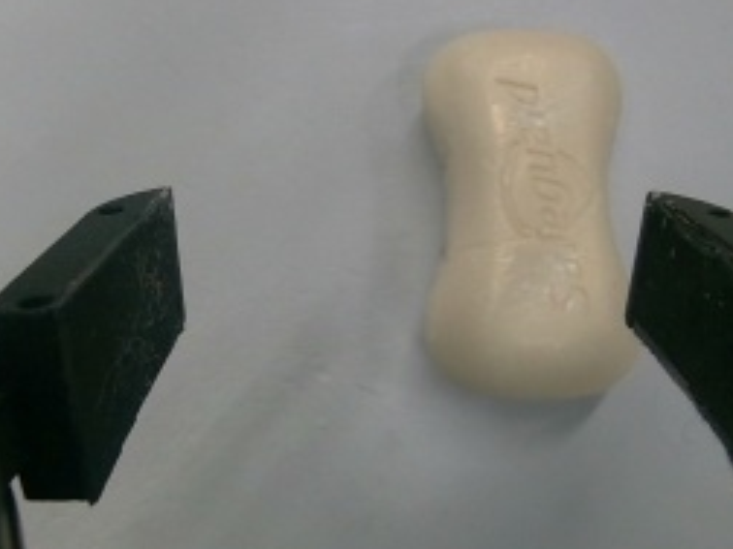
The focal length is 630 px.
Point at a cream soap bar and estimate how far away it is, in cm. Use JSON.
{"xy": [527, 225], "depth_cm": 14.5}
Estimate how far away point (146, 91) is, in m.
0.18
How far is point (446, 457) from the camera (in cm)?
16.3
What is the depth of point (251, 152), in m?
0.18
